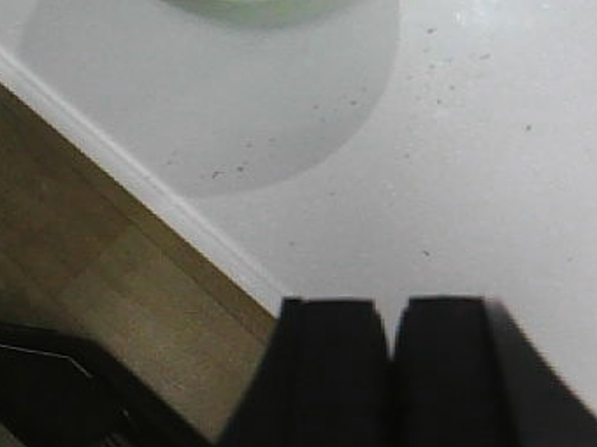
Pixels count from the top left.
How far apart, point to point, are pixel (x=28, y=141) and pixel (x=329, y=209) (cm)?
90 cm.
If you stretched a string from pixel (x=13, y=90) straight to pixel (x=397, y=58), how long would it be (cm)?
15 cm.
Distance from camera to pixel (x=13, y=90): does it exceed 20 cm?
Yes.
